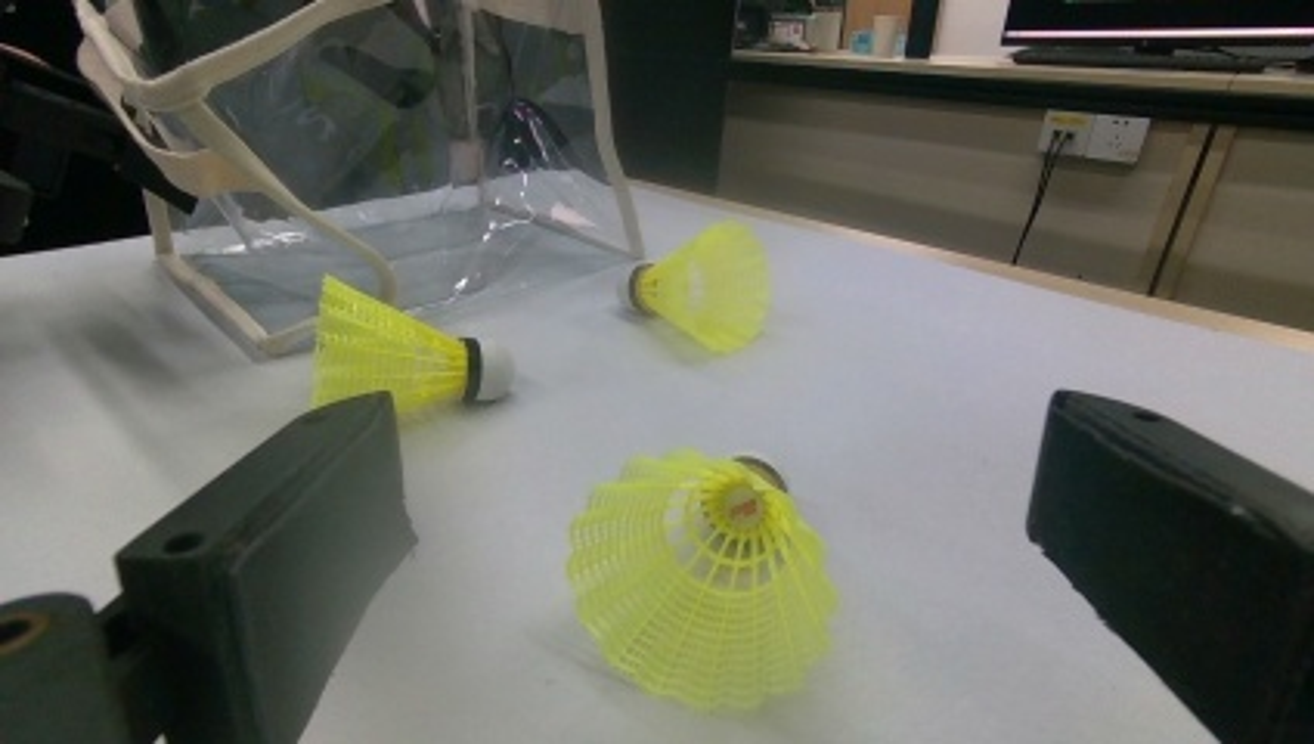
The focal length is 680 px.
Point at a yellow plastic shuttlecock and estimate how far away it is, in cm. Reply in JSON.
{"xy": [695, 568], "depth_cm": 19.3}
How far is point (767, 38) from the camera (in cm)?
197.6
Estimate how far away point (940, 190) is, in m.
1.631
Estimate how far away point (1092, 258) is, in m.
1.447
